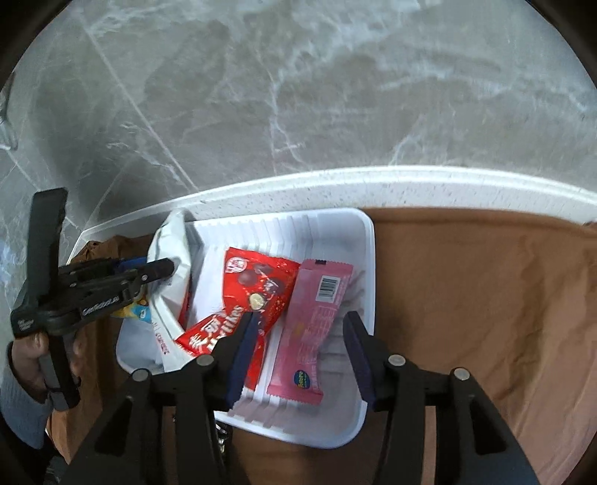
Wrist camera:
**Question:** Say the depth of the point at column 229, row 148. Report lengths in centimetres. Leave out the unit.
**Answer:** 19

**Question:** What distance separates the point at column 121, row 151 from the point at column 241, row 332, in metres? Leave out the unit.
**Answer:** 0.26

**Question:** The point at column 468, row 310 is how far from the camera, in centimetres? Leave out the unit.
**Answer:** 15

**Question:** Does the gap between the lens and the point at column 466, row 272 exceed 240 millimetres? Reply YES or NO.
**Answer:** NO.

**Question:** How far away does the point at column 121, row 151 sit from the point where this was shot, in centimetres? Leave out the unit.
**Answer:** 19

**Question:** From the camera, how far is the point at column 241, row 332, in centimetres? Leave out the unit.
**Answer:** 10

